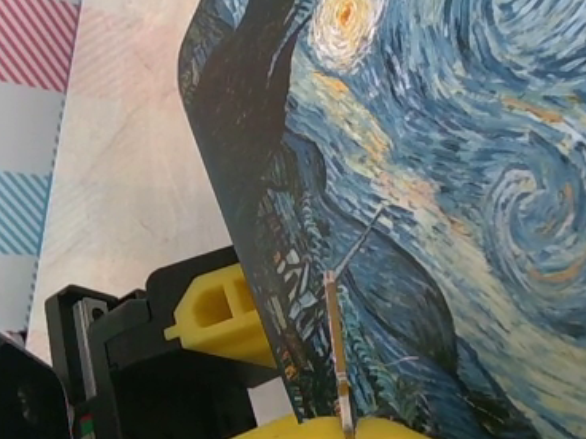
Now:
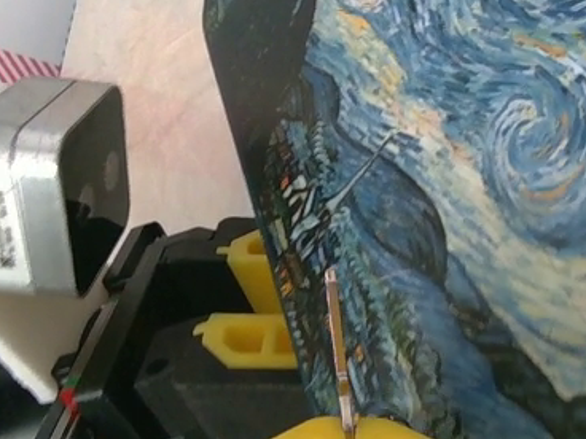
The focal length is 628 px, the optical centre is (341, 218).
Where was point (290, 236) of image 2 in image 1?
moved
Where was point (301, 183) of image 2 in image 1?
moved
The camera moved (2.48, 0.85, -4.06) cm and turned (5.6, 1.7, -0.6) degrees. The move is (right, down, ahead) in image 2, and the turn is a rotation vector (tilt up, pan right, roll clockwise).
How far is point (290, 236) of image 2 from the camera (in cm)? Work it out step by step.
Match in image 1: it moved, so can't triangulate
Estimated depth ≈ 13.6 cm
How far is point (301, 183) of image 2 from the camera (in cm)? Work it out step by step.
Match in image 1: it moved, so can't triangulate
Estimated depth ≈ 13.4 cm
